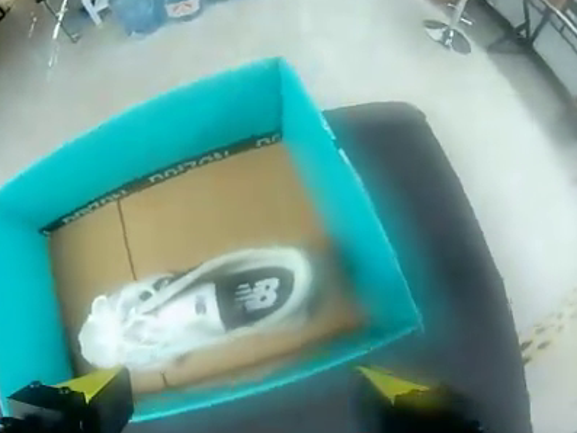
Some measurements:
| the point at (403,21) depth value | 172.8 cm |
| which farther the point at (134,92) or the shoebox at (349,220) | the point at (134,92) |
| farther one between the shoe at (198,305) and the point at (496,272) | the point at (496,272) |
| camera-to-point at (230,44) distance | 157.8 cm |
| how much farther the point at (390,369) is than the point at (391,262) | 10.5 cm |
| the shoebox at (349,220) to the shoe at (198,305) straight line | 16.3 cm |
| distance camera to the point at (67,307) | 33.7 cm |
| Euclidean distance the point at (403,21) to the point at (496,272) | 205.4 cm |
